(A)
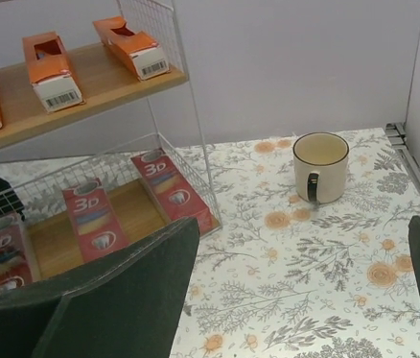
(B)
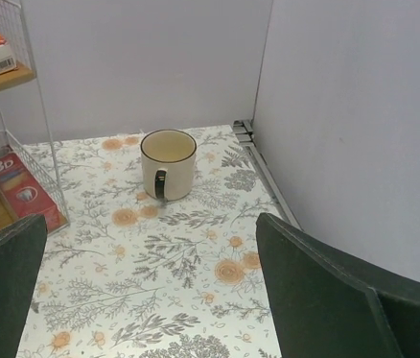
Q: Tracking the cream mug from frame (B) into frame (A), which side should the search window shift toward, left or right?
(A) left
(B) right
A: B
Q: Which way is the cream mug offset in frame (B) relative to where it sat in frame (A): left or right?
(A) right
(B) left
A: B
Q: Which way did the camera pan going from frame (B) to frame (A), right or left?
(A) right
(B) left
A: B
